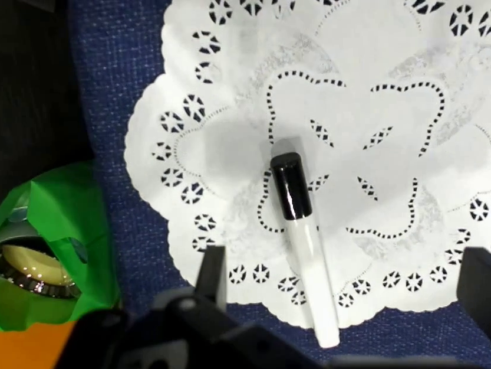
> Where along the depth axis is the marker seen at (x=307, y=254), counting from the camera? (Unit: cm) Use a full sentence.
The marker seen at (x=307, y=254) is at a depth of 26.4 centimetres.
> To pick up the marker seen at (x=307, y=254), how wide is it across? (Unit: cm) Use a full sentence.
The marker seen at (x=307, y=254) is roughly 1.7 centimetres across.
